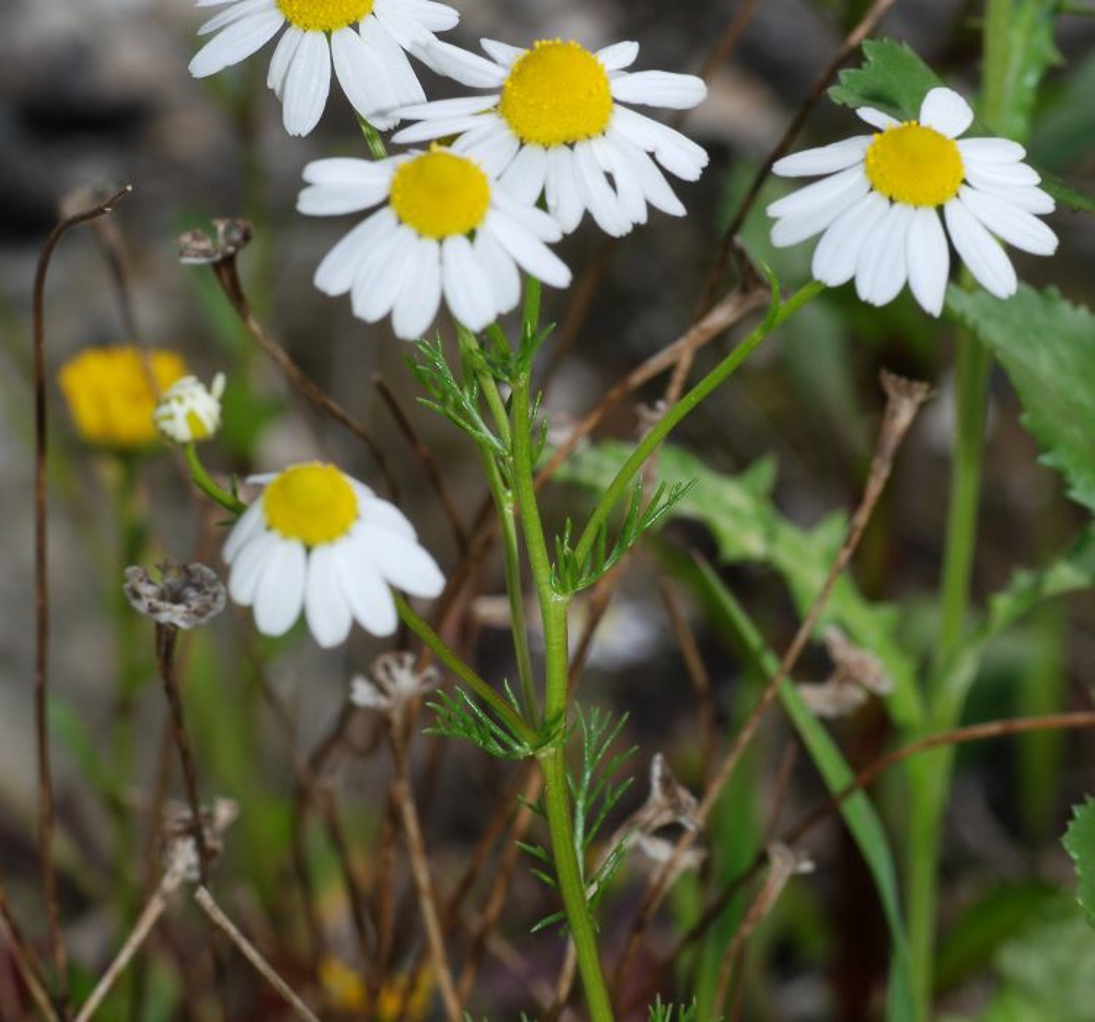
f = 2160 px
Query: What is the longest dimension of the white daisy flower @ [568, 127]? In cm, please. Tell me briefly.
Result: Roughly 2.2 cm.
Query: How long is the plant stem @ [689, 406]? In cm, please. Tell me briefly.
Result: It measures roughly 2.6 cm.
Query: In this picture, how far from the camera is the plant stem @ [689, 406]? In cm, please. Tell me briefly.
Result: It's about 15.4 cm away.
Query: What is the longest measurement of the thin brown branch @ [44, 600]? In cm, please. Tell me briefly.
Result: It's 7.1 cm long.
